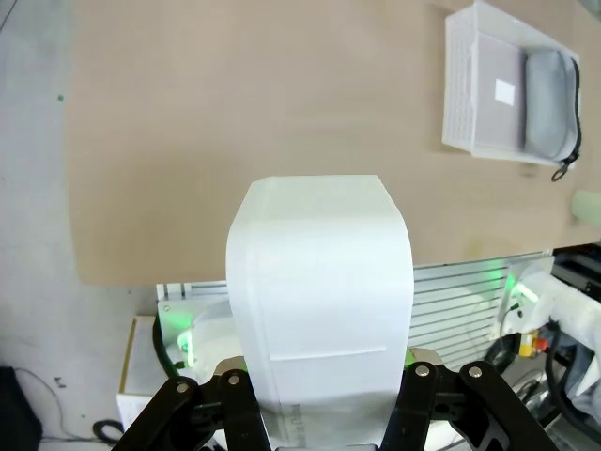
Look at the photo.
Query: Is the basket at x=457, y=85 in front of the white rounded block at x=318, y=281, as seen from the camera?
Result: No
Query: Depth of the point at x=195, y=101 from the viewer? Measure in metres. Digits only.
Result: 0.348
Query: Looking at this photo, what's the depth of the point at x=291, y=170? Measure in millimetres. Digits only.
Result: 404
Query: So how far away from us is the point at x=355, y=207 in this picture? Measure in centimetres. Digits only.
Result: 9.1
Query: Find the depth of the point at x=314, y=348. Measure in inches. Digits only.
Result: 3.3
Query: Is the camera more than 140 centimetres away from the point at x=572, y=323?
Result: No
